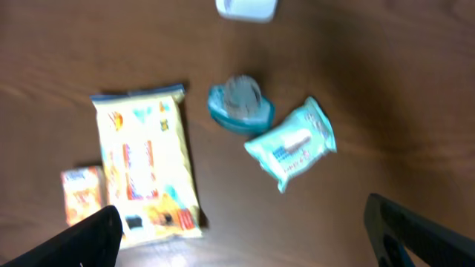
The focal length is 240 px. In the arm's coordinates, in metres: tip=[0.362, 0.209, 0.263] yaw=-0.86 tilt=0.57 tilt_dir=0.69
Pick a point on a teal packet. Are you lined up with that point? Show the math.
Teal packet: at (287, 148)
Spot straight below the gripper: (233, 181)
Error right in the picture ~ 0.075 m
Error up in the picture ~ 0.047 m
Picture right, in the arm's axes = (cos(yaw), sin(yaw)) = (cos(-0.86), sin(-0.86)) = (0.652, -0.758)
Picture up, in the arm's axes = (-sin(yaw), cos(yaw)) = (0.758, 0.652)
Move = error right * picture right + error up * picture up = 0.075 * (0.652, -0.758) + 0.047 * (0.758, 0.652) = (0.085, -0.026) m
New position = tip + move = (0.362, 0.209) + (0.085, -0.026) = (0.447, 0.183) m
Distance to move = sqrt(0.085**2 + (-0.026)**2) = 0.089 m
Lined up (within 0.02 m)? 0.089 >= 0.02, so no
